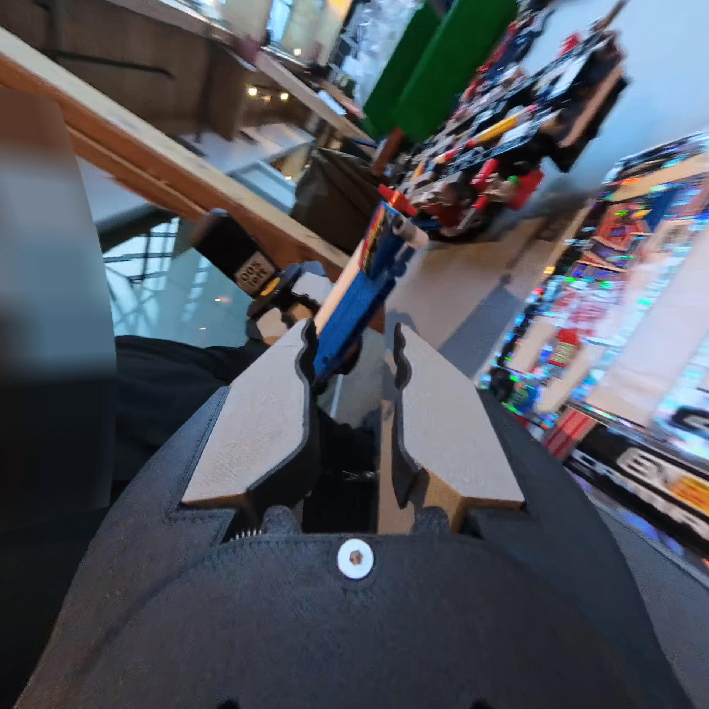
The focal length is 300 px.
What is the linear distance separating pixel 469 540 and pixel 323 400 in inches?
39.89

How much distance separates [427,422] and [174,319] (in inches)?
167.87

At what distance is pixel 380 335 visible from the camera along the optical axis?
1315mm

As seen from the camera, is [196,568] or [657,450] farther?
[657,450]

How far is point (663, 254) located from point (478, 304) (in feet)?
0.338

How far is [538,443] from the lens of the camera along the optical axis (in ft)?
0.248

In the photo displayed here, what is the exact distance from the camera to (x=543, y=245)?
7.27 inches

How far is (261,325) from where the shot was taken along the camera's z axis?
0.861 ft

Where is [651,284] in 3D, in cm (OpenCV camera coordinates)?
(11.7, -2.8, 11.7)

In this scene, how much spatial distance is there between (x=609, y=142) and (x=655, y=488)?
0.199m

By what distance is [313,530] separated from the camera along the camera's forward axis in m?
0.293

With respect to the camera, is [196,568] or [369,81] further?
[369,81]

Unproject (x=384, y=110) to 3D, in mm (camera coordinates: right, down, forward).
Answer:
(89, -709, 866)

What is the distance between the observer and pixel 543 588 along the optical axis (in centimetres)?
4.6

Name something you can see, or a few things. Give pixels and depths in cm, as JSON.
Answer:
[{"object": "assembly", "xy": [345, 318], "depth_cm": 16.3}]

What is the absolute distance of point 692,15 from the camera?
0.168 m

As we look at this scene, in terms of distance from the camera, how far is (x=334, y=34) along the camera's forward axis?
488.9cm
